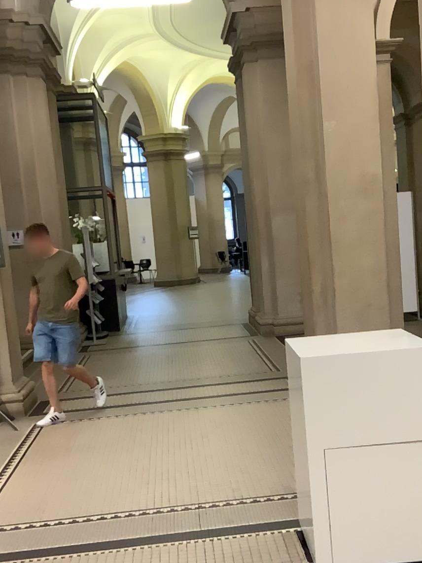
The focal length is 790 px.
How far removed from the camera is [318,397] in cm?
338

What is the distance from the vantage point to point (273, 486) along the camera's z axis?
470cm

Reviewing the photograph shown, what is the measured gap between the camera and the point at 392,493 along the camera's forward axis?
3441 millimetres

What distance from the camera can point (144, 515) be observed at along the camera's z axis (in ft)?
14.4

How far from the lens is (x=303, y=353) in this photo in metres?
3.48

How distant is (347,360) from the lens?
11.2 ft
